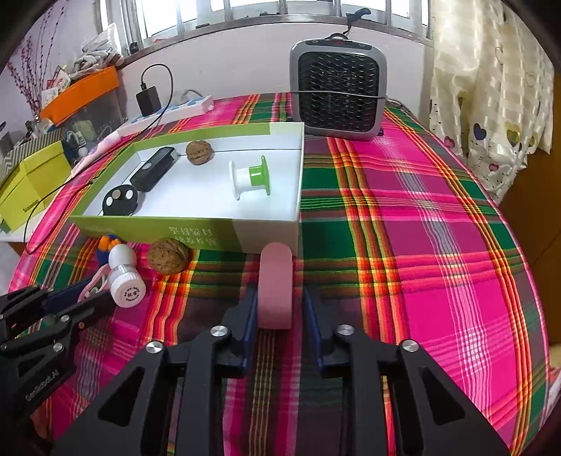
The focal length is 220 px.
i need the depth for the point at x=431, y=325
In centimeters, please. 10.3
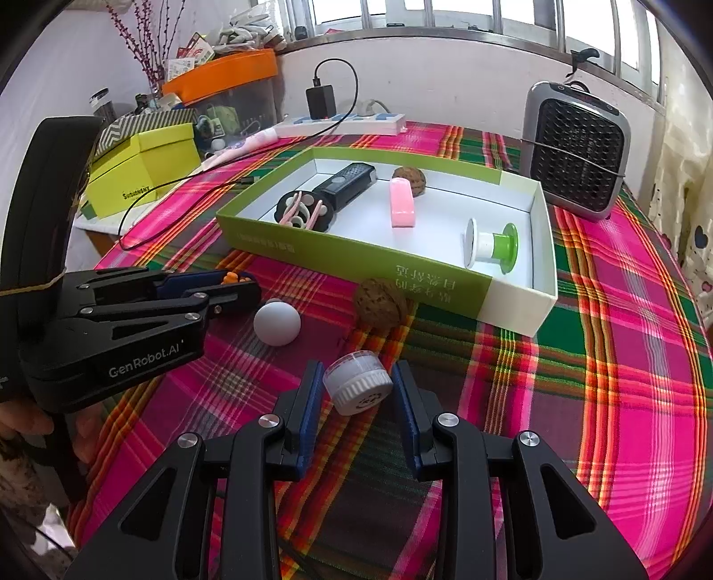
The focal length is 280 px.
i need the depth for the point at x=201, y=104
In centimeters, please. 41.6
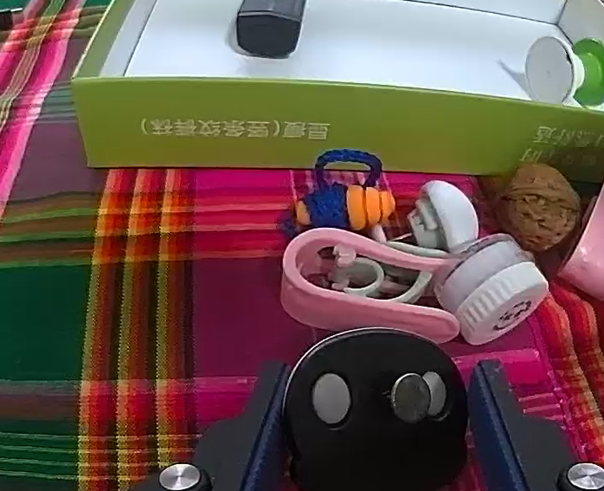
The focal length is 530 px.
i need the depth for the point at x=509, y=23
In centimeters, please. 26.8
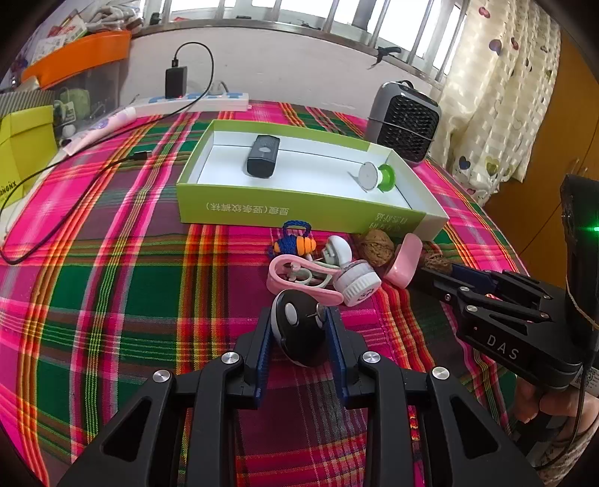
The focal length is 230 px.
i need the depth for the point at x=127, y=147
In centimeters, please. 21.9
